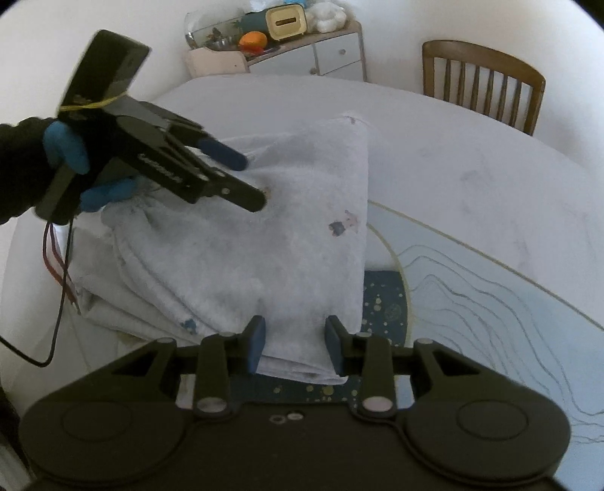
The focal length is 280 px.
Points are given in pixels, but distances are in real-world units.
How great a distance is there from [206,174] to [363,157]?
0.131 meters

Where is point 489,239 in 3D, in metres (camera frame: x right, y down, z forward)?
(0.164, -0.018, 0.197)

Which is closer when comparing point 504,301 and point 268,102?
point 504,301

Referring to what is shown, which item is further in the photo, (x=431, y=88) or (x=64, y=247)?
(x=431, y=88)

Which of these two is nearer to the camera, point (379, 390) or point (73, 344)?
point (379, 390)

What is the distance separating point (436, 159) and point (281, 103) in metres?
0.284

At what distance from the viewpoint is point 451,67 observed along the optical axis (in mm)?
666

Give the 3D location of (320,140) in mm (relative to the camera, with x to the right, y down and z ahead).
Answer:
(22, -104, 227)

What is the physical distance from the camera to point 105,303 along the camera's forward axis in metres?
0.226

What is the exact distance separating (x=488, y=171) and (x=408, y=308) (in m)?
0.197

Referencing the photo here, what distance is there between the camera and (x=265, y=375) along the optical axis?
0.156 metres

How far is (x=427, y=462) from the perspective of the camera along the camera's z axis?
0.038m

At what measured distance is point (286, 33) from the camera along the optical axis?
0.699 m

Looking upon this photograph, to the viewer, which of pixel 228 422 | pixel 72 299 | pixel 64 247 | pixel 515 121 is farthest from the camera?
pixel 515 121

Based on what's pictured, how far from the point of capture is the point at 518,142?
10.56 inches

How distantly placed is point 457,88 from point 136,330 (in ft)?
3.511

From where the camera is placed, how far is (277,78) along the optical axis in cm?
53.0

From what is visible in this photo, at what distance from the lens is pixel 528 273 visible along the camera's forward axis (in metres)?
0.170

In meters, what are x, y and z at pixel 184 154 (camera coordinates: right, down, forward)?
(-0.068, -0.066, 0.157)

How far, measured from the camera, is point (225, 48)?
2.179 ft

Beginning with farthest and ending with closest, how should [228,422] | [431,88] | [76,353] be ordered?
[431,88] → [76,353] → [228,422]

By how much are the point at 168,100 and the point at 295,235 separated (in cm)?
72.7

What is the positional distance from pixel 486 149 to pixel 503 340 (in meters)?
0.243
